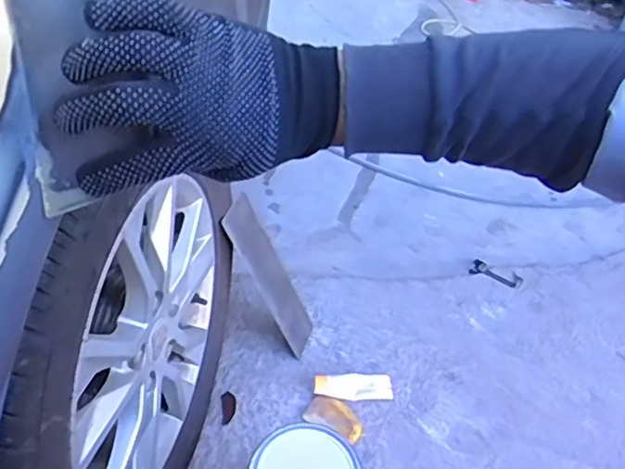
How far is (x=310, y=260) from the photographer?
52.20 inches

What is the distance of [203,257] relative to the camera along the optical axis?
0.950m

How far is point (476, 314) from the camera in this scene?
1231 millimetres

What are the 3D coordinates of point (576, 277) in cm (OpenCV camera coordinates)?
(59.6, 9.7, 134.8)

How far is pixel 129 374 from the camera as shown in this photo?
71.3 centimetres

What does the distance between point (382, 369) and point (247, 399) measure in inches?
10.15

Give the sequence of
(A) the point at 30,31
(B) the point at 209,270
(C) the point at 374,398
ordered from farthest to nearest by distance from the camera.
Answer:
(C) the point at 374,398, (B) the point at 209,270, (A) the point at 30,31

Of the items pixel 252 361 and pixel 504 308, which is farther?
pixel 504 308

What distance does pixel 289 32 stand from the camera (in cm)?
205.9

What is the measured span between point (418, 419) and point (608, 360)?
1.372 feet

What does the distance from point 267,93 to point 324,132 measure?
1.86 inches

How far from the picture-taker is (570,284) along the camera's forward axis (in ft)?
4.334

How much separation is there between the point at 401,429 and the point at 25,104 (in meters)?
0.855

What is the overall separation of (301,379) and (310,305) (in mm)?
183

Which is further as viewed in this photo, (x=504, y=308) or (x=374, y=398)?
(x=504, y=308)

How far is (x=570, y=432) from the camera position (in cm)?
104.8

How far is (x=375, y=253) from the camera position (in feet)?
4.507

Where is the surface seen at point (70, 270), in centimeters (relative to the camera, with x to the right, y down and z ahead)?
(-20.6, 3.0, 50.9)

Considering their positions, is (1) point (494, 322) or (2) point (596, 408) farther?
(1) point (494, 322)

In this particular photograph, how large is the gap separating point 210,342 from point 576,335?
0.731 m

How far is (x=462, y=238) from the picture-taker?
1.426 m

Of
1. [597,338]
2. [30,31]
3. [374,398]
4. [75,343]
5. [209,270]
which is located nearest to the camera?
[30,31]

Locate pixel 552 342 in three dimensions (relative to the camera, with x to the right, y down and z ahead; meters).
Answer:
(0.476, 0.214, 1.184)
